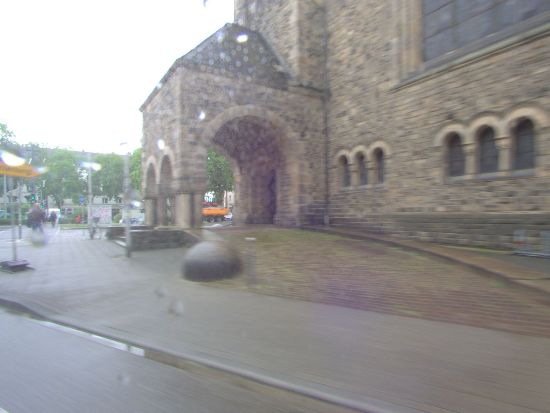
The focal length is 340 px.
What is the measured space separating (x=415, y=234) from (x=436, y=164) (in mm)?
2518

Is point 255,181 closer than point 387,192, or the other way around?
point 387,192

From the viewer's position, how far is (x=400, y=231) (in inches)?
496

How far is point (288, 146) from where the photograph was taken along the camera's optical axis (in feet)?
51.6

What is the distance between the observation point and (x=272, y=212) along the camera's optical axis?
63.7ft

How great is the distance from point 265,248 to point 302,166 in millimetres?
6593

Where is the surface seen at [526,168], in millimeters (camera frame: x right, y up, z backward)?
(7339, 1069, -9484)

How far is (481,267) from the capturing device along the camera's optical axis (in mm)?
6359

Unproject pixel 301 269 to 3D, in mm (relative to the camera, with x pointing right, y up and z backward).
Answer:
(612, -1360, -7542)

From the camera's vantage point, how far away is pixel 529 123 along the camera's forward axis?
9.47m

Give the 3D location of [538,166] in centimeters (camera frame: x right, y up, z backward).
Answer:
(748, 110, -920)

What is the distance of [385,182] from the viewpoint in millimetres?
13453

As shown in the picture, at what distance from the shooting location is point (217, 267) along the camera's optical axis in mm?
6981

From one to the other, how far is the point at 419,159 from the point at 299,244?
541 cm

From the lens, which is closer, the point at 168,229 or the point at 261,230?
the point at 168,229

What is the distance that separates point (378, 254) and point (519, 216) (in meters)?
4.14

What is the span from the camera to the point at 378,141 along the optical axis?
1372 centimetres

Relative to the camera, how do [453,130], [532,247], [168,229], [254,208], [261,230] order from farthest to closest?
[254,208]
[261,230]
[168,229]
[453,130]
[532,247]

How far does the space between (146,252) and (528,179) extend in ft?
38.4

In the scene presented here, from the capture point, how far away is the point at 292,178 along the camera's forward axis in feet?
52.6

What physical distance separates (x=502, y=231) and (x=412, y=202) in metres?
3.27

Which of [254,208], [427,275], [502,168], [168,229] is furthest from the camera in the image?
[254,208]

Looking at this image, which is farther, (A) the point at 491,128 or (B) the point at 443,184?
(B) the point at 443,184
